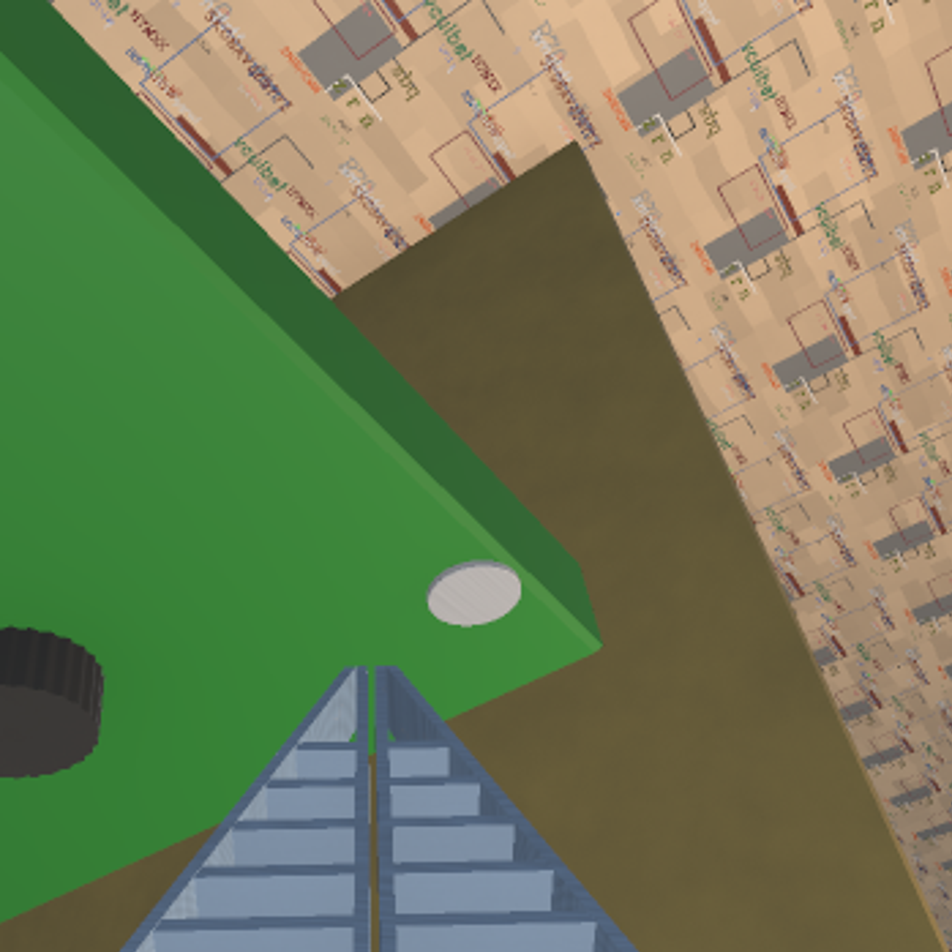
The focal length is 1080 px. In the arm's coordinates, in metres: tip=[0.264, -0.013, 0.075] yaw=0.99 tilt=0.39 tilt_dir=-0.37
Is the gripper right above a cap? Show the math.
Cap: at (12, 702)
Spot straight below the gripper: (341, 427)
Gap right in the picture ≈ -0.071 m
Gap up in the picture ≈ -0.057 m
Picture right, in the arm's axes = (cos(yaw), sin(yaw)) = (cos(0.99), sin(0.99)) = (0.549, 0.836)
Picture up, in the arm's axes = (-sin(yaw), cos(yaw)) = (-0.836, 0.549)
Move = gap right × picture right + gap up × picture up = -0.071 × (0.549, 0.836) + (-0.057) × (-0.836, 0.549) = (0.009, -0.091) m
Goal = tip + move = (0.264, -0.013) + (0.009, -0.091) = (0.273, -0.104) m
Length of the move = √(0.009² + (-0.091)²) = 0.091 m
Lined up (within 0.02 m)? 0.091 ≥ 0.02, so no
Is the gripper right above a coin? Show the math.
Coin: at (473, 593)
Spot straight below the gripper: (341, 427)
Gap right in the picture ≈ 0.027 m
Gap up in the picture ≈ -0.050 m
Picture right, in the arm's axes = (cos(yaw), sin(yaw)) = (cos(0.99), sin(0.99)) = (0.549, 0.836)
Picture up, in the arm's axes = (-sin(yaw), cos(yaw)) = (-0.836, 0.549)
Move = gap right × picture right + gap up × picture up = 0.027 × (0.549, 0.836) + (-0.050) × (-0.836, 0.549) = (0.057, -0.005) m
Goal = tip + move = (0.264, -0.013) + (0.057, -0.005) = (0.321, -0.018) m
Length of the move = √(0.057² + (-0.005)²) = 0.057 m
Lined up (within 0.02 m)? 0.057 ≥ 0.02, so no
